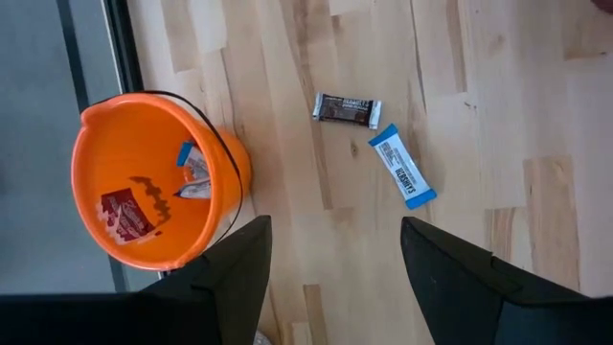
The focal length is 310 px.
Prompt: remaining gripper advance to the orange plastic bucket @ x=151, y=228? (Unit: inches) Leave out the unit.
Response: 8.4

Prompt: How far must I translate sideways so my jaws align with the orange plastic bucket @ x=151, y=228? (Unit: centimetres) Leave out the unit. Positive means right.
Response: -19.0

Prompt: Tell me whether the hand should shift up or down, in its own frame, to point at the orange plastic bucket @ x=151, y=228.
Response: down

